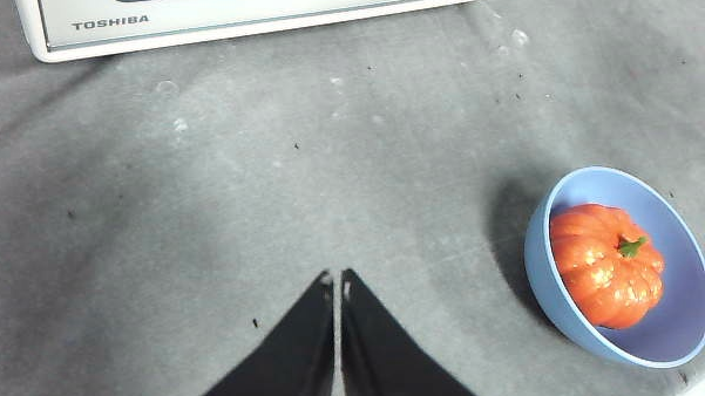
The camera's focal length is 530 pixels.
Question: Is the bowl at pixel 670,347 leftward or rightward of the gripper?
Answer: right

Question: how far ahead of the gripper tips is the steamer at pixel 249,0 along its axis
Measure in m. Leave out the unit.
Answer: 0.251

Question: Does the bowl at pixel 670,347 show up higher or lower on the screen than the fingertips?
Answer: lower

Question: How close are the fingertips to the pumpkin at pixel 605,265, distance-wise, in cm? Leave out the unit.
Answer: 28.3

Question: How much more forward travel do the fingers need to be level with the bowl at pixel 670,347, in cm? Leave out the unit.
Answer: 17.6

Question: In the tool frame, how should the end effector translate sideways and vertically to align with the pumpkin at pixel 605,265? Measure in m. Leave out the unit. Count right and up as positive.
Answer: (0.171, -0.114)

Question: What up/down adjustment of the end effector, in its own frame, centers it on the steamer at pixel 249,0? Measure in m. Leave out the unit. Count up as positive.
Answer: 0.047

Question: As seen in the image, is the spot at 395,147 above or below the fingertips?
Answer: above

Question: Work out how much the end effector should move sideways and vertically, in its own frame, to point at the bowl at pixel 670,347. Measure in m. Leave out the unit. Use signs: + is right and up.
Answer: (0.213, -0.165)

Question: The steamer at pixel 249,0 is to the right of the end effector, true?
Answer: no

